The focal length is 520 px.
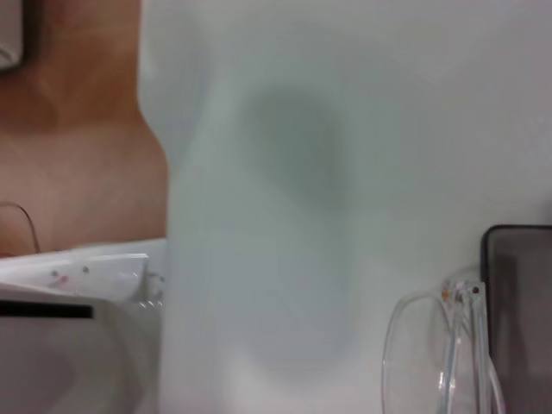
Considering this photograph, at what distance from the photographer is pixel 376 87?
0.318 meters

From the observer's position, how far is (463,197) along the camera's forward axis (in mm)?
295

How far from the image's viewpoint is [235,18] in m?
0.349

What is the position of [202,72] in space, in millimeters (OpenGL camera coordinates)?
(-52, 89, -342)

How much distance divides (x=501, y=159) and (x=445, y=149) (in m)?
0.030

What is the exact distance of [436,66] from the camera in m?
0.315

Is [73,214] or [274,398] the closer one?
[274,398]

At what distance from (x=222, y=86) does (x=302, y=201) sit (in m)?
0.094

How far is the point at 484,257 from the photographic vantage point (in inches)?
11.24

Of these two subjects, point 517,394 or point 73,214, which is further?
point 73,214

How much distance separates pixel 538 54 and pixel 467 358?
0.178 m

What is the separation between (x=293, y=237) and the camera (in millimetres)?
308

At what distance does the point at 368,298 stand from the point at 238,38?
0.187 metres

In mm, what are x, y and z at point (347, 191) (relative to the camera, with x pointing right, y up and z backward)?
(38, 10, -307)

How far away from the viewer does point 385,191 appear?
0.995 ft

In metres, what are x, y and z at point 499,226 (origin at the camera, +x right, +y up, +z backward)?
(0.119, -0.010, -0.287)

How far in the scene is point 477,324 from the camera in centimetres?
27.9

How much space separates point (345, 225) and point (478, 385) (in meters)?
0.109

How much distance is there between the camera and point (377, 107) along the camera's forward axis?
0.315 m

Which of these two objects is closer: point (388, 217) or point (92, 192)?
point (388, 217)

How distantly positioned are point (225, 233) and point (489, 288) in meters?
0.152
